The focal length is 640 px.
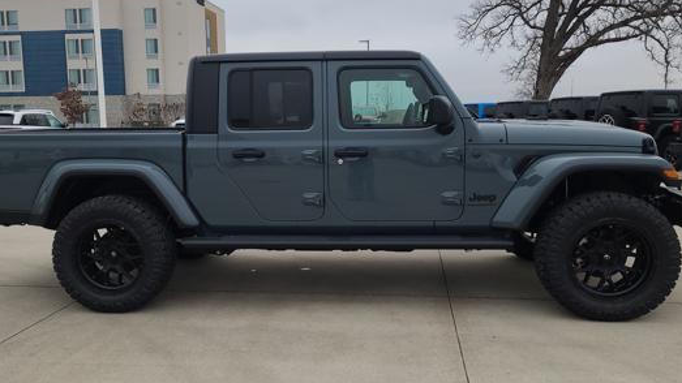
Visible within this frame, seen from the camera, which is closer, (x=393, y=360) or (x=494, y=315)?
(x=393, y=360)

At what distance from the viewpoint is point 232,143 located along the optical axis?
467cm

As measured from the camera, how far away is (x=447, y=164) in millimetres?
4602

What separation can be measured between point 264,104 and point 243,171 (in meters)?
0.52

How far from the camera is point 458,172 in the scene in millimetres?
4609

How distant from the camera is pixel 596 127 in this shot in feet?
16.0

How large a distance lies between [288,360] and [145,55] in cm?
6152

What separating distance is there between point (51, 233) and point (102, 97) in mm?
13917

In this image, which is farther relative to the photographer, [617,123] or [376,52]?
[617,123]

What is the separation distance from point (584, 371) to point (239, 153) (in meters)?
2.67

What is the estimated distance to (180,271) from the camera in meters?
6.06

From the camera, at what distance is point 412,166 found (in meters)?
4.60

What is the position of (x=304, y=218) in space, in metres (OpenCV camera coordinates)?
(-0.27, 0.20, 4.70)

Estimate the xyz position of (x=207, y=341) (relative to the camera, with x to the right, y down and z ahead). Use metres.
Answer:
(-0.88, 1.00, 4.17)

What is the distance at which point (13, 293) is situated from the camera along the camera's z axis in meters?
5.29

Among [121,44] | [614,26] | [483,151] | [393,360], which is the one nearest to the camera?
[393,360]

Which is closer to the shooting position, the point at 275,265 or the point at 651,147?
the point at 651,147

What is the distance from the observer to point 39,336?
426 centimetres

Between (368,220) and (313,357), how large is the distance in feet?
3.82

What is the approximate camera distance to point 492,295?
5284mm

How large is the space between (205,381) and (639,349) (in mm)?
2684

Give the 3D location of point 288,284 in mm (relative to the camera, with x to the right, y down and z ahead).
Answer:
(-458, 817, 5574)

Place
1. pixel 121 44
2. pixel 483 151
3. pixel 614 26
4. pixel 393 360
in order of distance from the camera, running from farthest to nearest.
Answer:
pixel 121 44 → pixel 614 26 → pixel 483 151 → pixel 393 360
